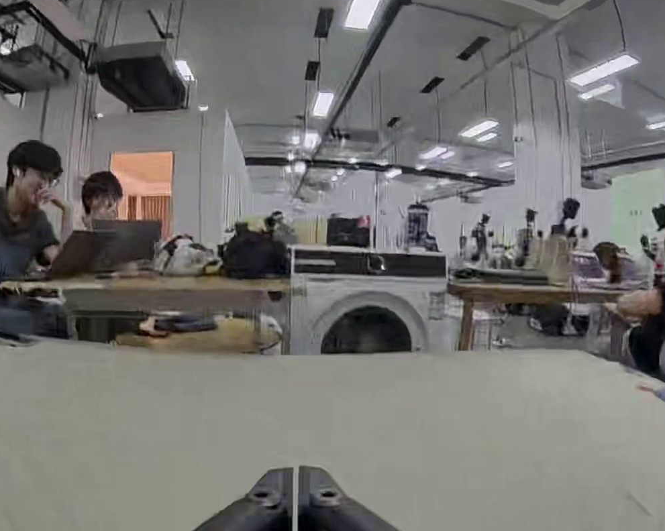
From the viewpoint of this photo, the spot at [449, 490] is 1.3 ft away.
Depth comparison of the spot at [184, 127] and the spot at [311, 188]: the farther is the spot at [311, 188].
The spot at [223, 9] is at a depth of 18.7 ft.
